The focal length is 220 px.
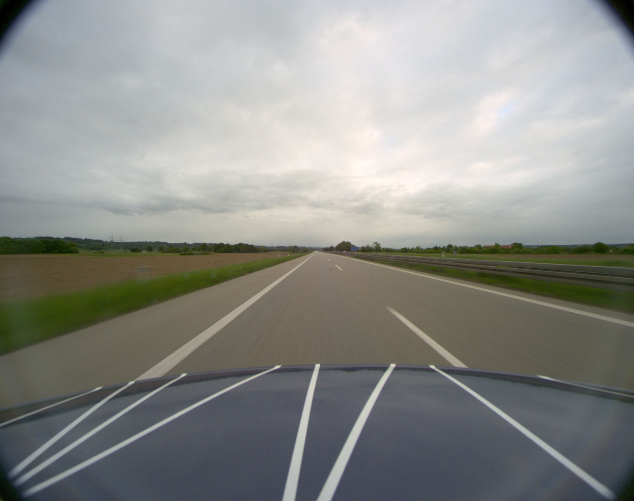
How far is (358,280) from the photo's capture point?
11.7m

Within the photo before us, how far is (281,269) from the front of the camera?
20927mm

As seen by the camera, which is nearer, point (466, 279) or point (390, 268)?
point (466, 279)

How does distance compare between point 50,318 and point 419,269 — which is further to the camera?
point 419,269

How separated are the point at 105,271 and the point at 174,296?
107ft

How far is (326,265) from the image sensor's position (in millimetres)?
23887

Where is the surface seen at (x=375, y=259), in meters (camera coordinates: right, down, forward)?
(7.64, 0.83, 29.59)

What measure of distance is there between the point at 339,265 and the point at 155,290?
1671 cm

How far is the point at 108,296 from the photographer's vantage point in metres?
6.63

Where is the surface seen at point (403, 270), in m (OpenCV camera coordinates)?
(6.38, 1.28, 16.59)

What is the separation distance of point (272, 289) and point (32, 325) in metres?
6.47

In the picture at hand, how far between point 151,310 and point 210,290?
3086 mm

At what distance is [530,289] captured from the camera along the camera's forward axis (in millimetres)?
7668

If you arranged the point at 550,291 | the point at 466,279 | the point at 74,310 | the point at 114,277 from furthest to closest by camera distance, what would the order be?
the point at 114,277
the point at 466,279
the point at 550,291
the point at 74,310

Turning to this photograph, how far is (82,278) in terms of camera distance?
23813 mm

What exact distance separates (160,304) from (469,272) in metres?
12.6

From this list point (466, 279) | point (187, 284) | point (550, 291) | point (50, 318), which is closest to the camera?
point (50, 318)

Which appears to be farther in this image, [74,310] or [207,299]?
[207,299]

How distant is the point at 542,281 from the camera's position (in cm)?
695

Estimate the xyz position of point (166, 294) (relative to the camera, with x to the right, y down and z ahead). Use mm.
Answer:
(-5606, 1545, 8229)

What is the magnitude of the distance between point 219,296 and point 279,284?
3.25 meters

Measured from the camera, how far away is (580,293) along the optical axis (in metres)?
6.47

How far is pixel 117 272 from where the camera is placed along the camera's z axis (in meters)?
30.2
